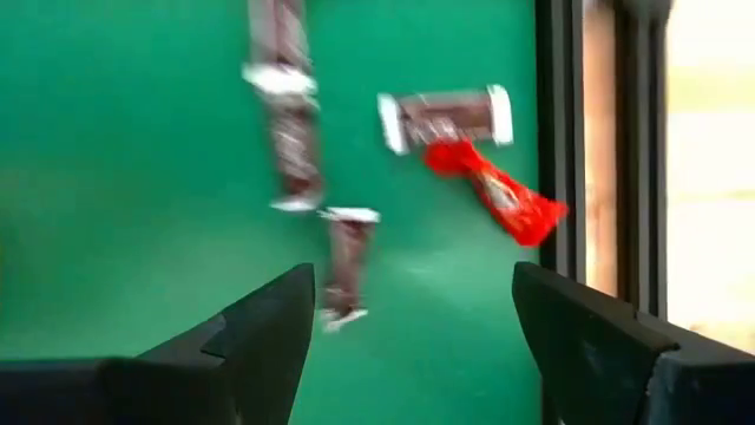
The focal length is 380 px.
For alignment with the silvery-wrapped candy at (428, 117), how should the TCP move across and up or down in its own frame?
right: 1.7 centimeters; up: 2.8 centimeters
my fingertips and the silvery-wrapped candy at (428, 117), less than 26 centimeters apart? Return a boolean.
true
